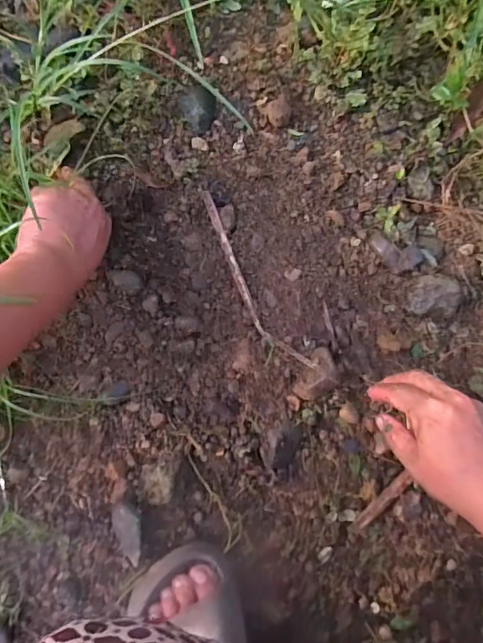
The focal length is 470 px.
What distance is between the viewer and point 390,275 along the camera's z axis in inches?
20.73

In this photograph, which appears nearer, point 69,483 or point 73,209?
point 73,209

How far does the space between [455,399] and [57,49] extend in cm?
52.4

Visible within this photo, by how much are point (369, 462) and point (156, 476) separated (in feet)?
0.754

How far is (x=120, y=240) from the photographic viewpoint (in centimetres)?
50.0

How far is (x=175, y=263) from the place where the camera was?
515 millimetres

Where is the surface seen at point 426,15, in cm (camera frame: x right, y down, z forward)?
(22.5, -37.2, 56.9)

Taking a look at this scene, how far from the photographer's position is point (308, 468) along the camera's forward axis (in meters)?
0.504

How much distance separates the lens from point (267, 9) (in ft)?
1.854

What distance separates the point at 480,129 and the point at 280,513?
50.2cm

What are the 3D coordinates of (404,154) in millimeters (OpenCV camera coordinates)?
(192, -197, 550)

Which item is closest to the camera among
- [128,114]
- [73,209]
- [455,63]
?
[73,209]

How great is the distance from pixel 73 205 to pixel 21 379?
20.2 cm

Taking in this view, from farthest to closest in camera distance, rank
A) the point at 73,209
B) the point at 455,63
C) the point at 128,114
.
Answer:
the point at 128,114, the point at 455,63, the point at 73,209

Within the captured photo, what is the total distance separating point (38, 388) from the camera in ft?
1.613

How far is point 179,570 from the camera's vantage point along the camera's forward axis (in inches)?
18.31

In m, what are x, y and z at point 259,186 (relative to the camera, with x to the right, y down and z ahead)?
(0.020, -0.151, 0.526)

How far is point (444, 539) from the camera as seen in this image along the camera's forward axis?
50.9 centimetres

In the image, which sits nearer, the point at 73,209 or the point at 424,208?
the point at 73,209

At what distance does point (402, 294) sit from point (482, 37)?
324 mm

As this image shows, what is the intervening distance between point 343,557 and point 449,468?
0.232 metres

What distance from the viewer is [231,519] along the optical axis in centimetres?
48.8

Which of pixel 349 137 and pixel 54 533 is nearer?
pixel 54 533
